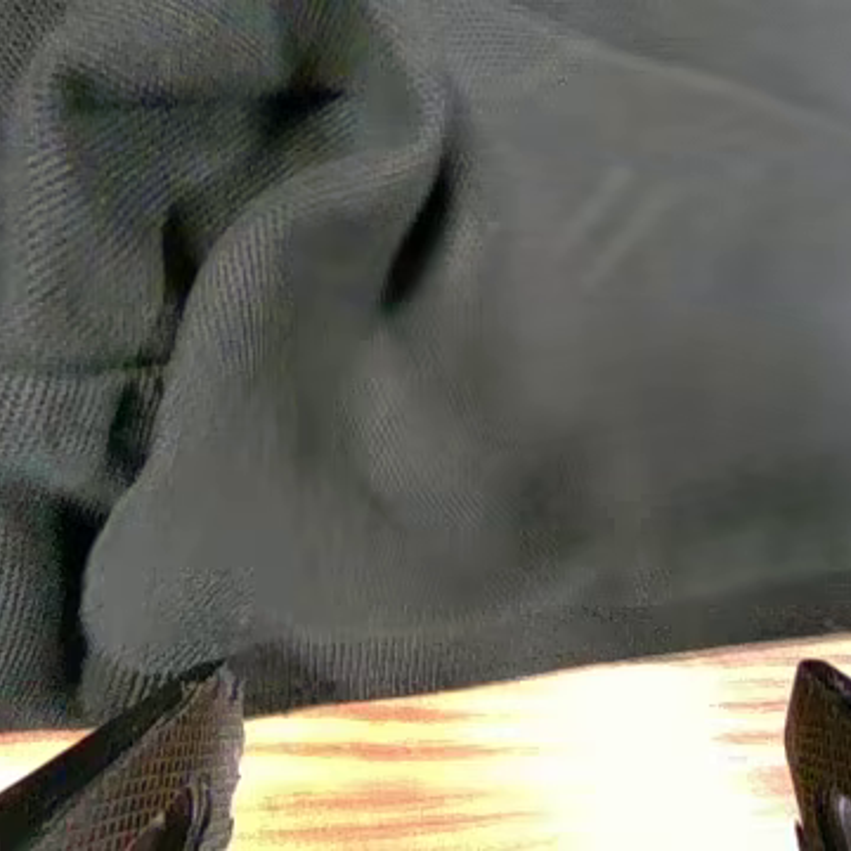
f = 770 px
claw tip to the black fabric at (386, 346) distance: 62 mm.
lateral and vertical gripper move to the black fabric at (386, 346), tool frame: Left by 22 mm, up by 28 mm.
